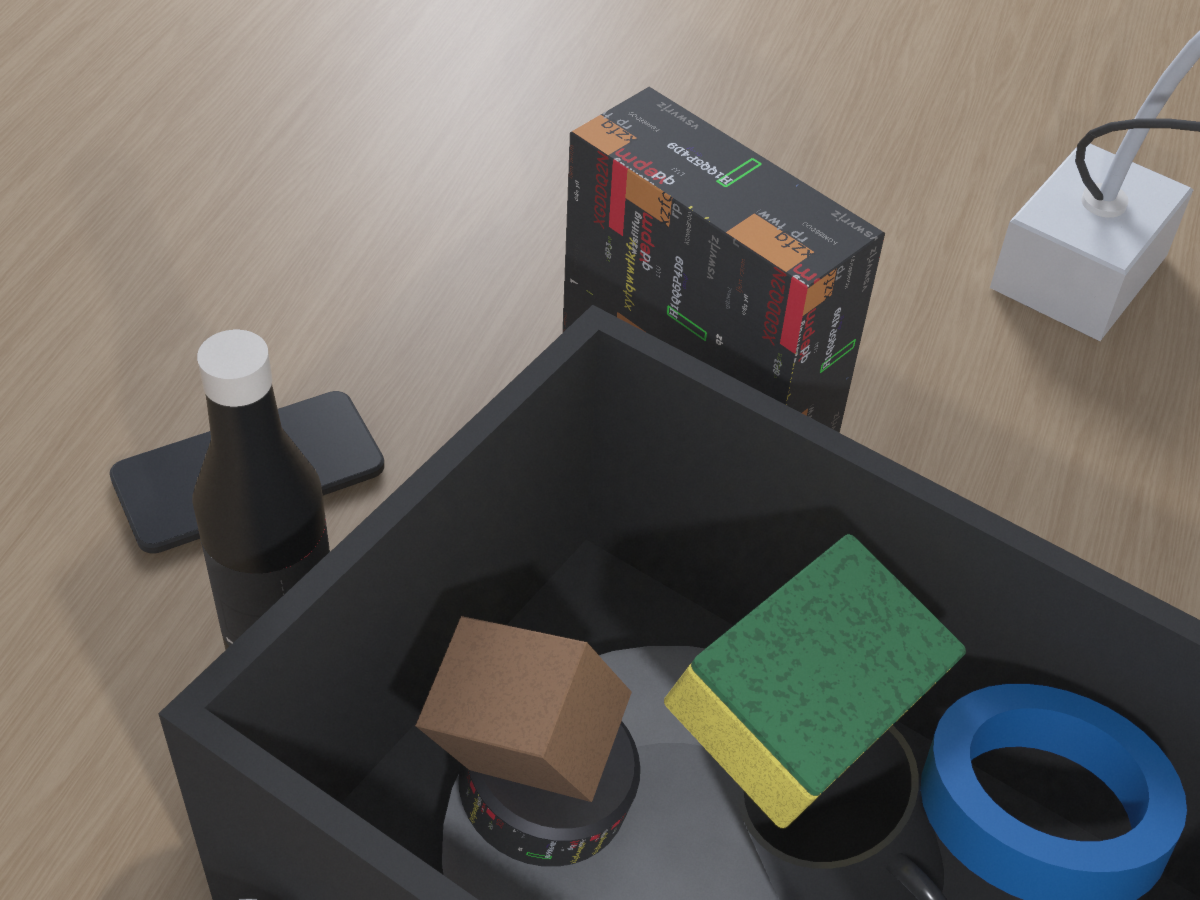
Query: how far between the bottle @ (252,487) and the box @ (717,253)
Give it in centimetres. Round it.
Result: 26
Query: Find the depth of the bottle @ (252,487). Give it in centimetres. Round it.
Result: 74
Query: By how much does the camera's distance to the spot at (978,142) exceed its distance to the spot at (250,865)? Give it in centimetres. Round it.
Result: 50
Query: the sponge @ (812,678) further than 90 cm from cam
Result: no
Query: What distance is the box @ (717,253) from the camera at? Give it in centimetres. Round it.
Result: 83
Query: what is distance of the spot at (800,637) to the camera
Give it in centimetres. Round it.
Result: 69
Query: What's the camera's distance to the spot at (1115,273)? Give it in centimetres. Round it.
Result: 102
